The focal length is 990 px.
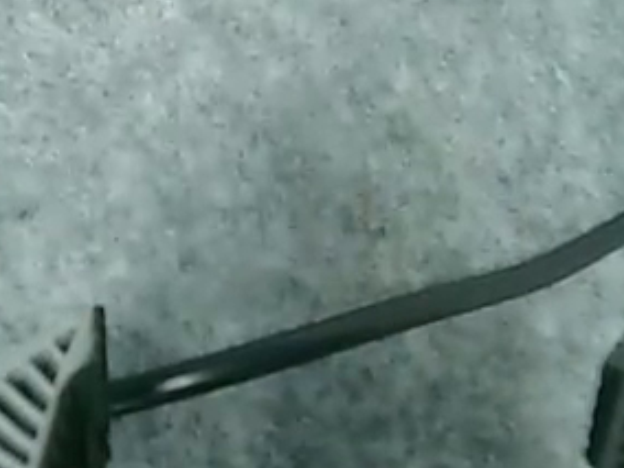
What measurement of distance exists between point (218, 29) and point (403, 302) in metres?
0.057

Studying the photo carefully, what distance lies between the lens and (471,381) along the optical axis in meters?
0.176

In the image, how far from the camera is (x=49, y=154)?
15.5 cm

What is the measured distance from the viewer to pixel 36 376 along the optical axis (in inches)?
4.29

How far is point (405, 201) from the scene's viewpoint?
179mm

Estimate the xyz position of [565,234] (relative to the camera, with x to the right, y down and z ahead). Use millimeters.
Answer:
(47, 0, 191)

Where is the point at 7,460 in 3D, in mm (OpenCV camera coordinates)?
(-30, 23, 98)

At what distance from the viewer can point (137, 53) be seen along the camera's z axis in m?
0.165

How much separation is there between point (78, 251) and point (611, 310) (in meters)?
0.100

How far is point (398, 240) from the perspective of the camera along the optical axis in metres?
0.177

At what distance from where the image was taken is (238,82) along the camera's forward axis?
17.2 centimetres

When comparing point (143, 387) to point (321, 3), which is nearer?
point (143, 387)

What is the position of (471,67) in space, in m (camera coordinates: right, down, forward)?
(0.030, -0.032, 0.193)

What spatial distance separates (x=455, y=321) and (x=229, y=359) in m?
0.044

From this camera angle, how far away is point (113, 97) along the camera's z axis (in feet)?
0.531

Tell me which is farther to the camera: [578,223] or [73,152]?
[578,223]

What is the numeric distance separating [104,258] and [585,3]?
0.117m

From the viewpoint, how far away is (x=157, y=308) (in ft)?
0.512

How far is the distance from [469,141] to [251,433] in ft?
0.227

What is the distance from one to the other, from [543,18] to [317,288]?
0.078 metres

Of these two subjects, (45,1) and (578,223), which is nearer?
(45,1)
